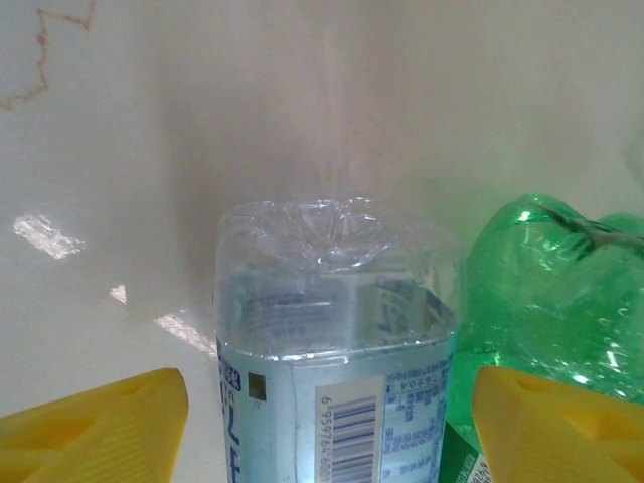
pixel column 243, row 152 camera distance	0.117 meters
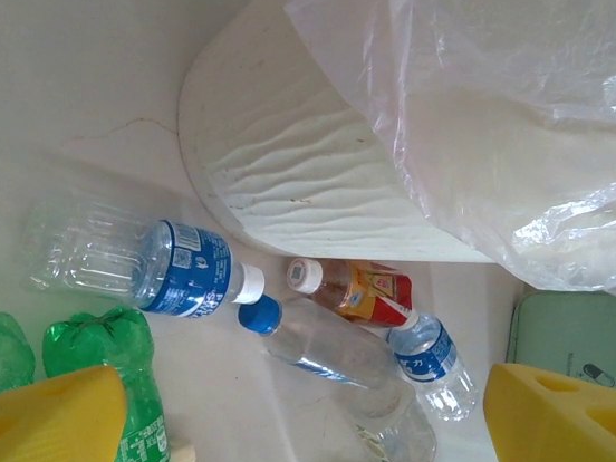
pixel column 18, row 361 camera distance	0.223 meters
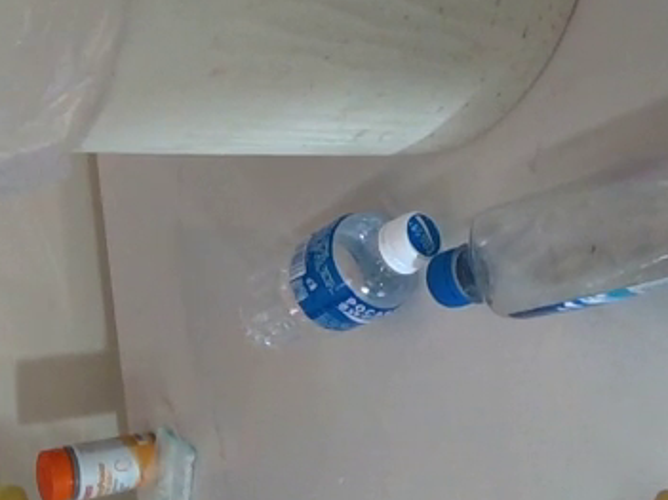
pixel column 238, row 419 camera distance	0.622 meters
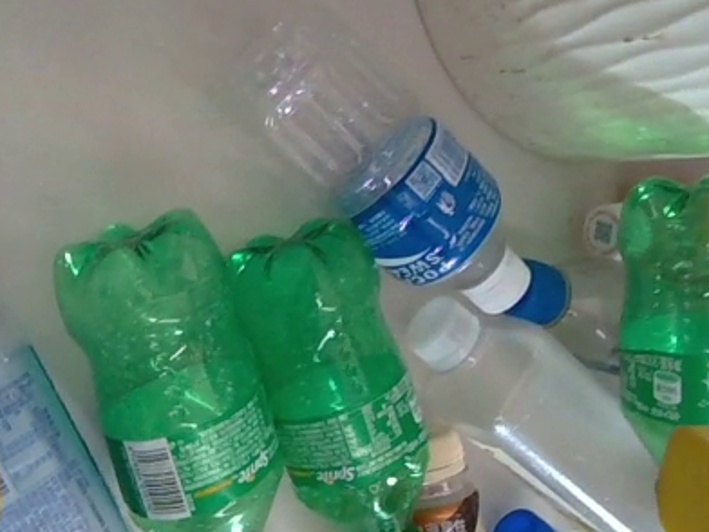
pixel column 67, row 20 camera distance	0.278 meters
